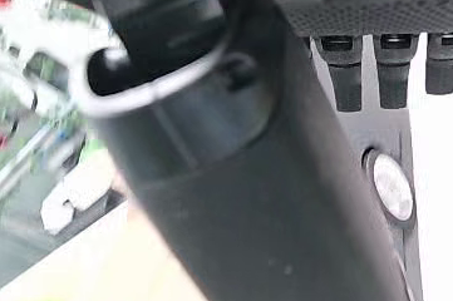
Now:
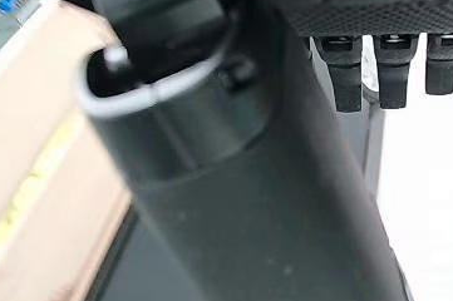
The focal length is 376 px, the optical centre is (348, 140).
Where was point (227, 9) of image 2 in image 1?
on the gripper
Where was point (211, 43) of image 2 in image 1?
on the gripper
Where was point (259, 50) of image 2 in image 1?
on the gripper
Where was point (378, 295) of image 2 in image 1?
on the gripper
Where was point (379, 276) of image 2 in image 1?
on the gripper
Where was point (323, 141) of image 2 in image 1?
on the gripper
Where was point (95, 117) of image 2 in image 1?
on the gripper
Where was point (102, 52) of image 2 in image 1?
on the gripper
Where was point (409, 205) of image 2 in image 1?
out of view
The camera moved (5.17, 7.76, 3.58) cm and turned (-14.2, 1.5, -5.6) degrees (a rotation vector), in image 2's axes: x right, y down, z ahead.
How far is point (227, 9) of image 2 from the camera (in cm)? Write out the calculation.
Match in image 1: it moves with the camera, so can't triangulate
Depth by eye ≈ 5.4 cm
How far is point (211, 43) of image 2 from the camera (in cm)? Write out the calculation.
Match in image 1: it moves with the camera, so can't triangulate
Depth by eye ≈ 5.4 cm
